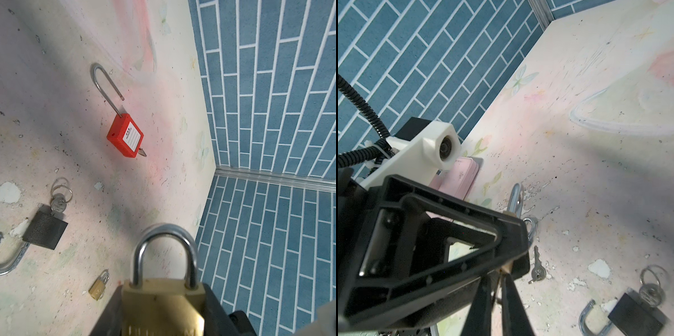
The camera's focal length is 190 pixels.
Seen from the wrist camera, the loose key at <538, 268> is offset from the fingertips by 61 mm to the right.
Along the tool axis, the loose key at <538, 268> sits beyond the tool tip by 113 mm.
